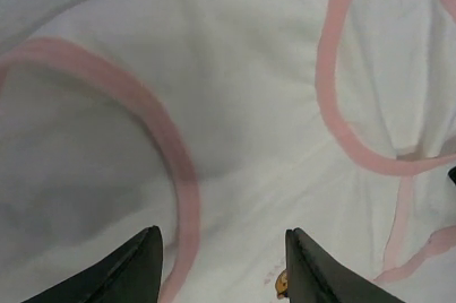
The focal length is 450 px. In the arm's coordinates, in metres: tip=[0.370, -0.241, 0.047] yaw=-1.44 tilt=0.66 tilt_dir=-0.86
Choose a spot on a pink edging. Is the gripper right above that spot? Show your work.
Pink edging: pixel (57, 54)
Going straight down, the gripper lands at: (183, 193)
Offset right in the image ≈ -0.037 m
Offset up in the image ≈ 0.059 m
Image right, in the arm's axes = (cos(yaw), sin(yaw)) = (cos(-1.44), sin(-1.44)) = (0.130, -0.991)
Image up, in the arm's axes = (-sin(yaw), cos(yaw)) = (0.991, 0.130)
Move = offset right × image right + offset up × image up = -0.037 × (0.130, -0.991) + 0.059 × (0.991, 0.130) = (0.054, 0.044) m
New position = tip + move = (0.370, -0.241) + (0.054, 0.044) = (0.424, -0.197) m
Length of the move = √(0.054² + 0.044²) = 0.070 m
Lined up (within 0.02 m)? 0.070 ≥ 0.02, so no
